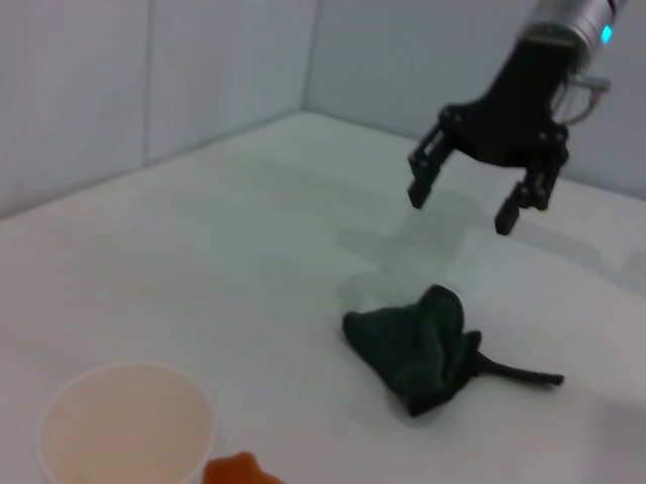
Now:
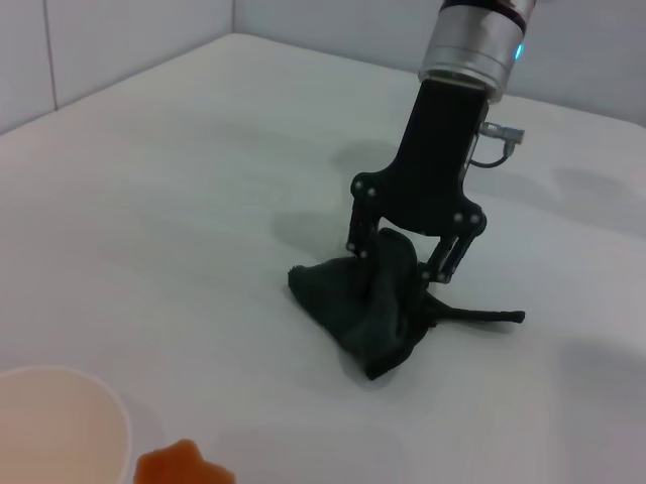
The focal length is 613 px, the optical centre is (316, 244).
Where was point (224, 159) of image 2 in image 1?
[290, 217]
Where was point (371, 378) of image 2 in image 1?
[414, 415]
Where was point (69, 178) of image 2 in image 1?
[154, 224]
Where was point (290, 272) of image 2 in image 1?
[344, 317]
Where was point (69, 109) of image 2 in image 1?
[157, 166]
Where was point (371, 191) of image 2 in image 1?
moved
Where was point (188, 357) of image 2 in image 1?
[250, 382]
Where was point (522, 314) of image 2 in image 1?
[561, 377]
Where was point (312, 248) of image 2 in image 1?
[365, 299]
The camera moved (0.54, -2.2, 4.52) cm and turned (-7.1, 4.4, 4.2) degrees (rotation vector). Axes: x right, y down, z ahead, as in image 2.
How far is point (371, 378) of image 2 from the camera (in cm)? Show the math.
Same point in image 1: (414, 415)
Lens distortion: small
Corrected for the turn = (414, 415) rotated by (7.1, -4.4, -4.2) degrees = (373, 329)
Disparity in y = 329 - 378 = -49 px
Pixels from centre = 329 - 244 = 85 px
Depth = (focal length · move down - pixels from centre · move ahead) / disparity = (613 · (-2.2) - 85 · 4.52) / (-49) = (-1348.6 - 384.2) / (-49) = -1732.8 / (-49) = 35.4 cm
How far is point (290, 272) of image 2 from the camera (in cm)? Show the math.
Same point in image 1: (344, 317)
Lens distortion: small
Corrected for the turn = (344, 317) rotated by (7.1, -4.4, -4.2) degrees = (299, 240)
Disparity in y = 240 - 272 = -32 px
Pixels from centre = 240 - 244 = -4 px
Depth = (focal length · move down - pixels from centre · move ahead) / disparity = (613 · (-2.2) - (-4) · 4.52) / (-32) = (-1348.6 - (-18.08)) / (-32) = -1330.52 / (-32) = 41.6 cm
